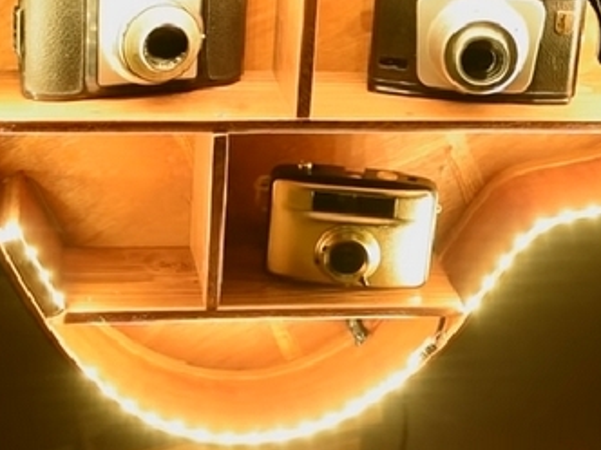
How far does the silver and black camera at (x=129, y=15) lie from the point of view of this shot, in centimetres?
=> 127.9 centimetres
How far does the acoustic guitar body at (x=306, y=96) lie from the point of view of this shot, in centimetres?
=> 130.2 centimetres
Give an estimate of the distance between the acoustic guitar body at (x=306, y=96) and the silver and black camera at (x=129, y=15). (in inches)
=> 4.2 inches
